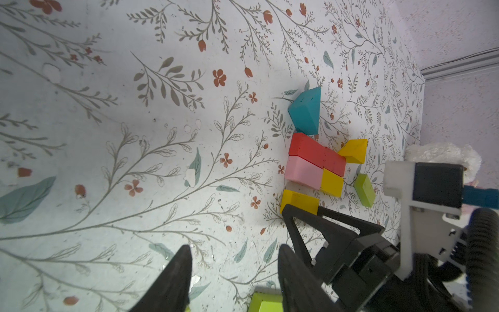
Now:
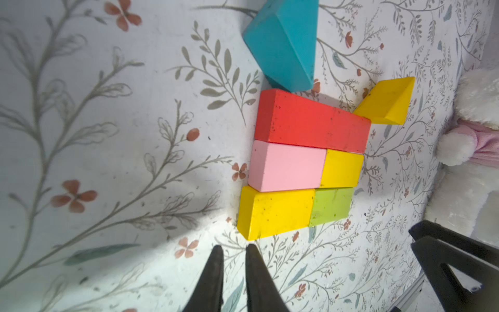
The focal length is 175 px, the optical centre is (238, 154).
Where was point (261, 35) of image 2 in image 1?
[297, 111]
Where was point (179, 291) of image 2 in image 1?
[248, 228]
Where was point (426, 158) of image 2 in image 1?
[391, 201]
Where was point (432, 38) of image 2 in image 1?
[380, 122]
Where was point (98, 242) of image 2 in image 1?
[227, 184]
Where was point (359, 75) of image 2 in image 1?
[338, 134]
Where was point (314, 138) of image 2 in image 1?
[317, 159]
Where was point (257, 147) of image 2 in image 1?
[290, 158]
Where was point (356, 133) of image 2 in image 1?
[338, 163]
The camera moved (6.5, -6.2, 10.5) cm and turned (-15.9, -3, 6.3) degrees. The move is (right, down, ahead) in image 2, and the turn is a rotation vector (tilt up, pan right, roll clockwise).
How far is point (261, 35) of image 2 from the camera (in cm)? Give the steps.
Same point in image 1: (297, 111)
Lens distortion: small, but non-square pixels can throw off triangulation
Depth by eye ≈ 8.7 cm
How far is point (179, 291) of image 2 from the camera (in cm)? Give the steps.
Same point in image 1: (248, 228)
Lens distortion: small, but non-square pixels can throw off triangulation
Depth by eye ≈ 11.1 cm
